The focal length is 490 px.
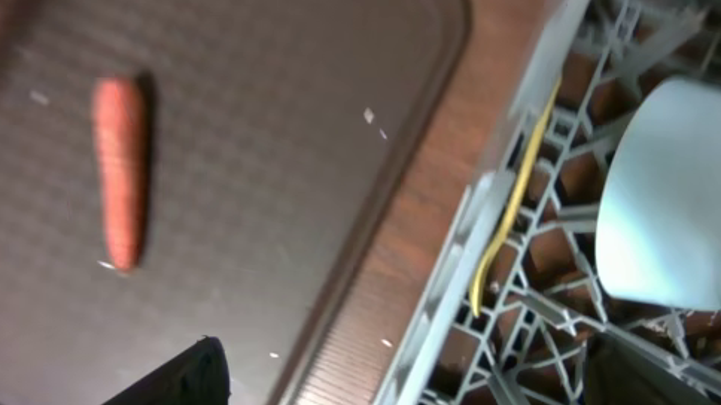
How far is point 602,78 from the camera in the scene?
301 mm

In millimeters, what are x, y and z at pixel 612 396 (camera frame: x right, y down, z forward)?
(44, 34, 81)

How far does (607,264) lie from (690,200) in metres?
0.046

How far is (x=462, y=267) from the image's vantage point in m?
0.218

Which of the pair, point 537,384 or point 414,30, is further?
point 414,30

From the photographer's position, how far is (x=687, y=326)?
0.949 feet

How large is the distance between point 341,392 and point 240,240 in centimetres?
12.2

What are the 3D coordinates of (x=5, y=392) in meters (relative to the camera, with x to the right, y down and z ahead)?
(-0.243, 0.131, 0.349)

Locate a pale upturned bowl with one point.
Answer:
[691, 194]

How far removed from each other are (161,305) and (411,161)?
19.7cm

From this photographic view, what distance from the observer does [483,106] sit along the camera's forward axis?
0.320 metres

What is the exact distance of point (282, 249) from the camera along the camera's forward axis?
331 mm

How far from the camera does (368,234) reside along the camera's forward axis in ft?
1.061

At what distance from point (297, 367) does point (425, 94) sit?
0.201 meters

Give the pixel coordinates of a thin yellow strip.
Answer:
[513, 203]

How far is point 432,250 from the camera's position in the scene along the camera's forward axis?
1.045ft

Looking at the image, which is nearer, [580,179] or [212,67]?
[580,179]

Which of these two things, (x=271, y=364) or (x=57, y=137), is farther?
(x=57, y=137)

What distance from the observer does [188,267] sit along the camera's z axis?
1.110 feet
